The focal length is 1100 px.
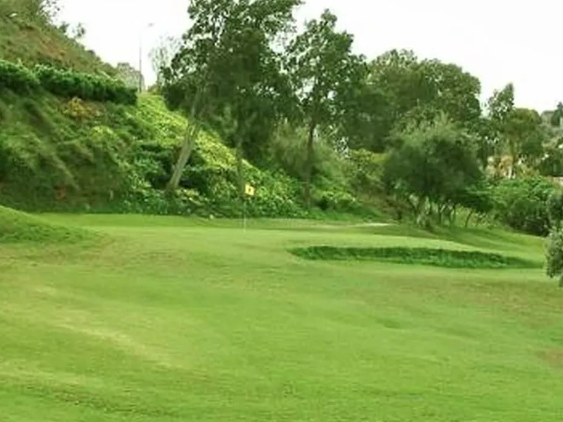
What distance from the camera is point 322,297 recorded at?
2642 cm

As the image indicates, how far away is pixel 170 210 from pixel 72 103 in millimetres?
7310

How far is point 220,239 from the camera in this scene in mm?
34350

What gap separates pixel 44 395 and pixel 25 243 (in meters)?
14.5

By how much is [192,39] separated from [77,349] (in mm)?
34088

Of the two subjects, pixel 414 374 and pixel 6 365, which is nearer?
pixel 6 365

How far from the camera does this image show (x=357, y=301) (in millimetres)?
26659

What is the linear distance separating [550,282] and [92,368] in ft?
66.2

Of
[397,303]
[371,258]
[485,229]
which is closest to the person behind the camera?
[397,303]

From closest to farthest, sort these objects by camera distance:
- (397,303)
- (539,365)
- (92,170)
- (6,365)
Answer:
(6,365)
(539,365)
(397,303)
(92,170)

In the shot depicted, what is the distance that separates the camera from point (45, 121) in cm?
4757

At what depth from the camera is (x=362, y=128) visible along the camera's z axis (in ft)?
246

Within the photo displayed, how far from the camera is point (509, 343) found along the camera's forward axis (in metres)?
24.0

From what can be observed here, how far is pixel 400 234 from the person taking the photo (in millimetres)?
47454

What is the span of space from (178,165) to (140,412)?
36371mm

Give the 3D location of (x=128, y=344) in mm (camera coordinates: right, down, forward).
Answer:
(-2448, 2149, 17788)

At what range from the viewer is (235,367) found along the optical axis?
1726 centimetres

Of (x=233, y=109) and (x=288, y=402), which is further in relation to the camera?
(x=233, y=109)

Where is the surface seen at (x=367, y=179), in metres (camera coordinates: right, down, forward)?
(5.47, -2.01, 69.85)

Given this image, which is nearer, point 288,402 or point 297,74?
point 288,402

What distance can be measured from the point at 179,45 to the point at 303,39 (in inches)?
317

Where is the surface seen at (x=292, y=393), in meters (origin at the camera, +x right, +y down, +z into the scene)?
(0.16, 2.63, 15.84)

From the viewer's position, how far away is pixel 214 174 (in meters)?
53.2
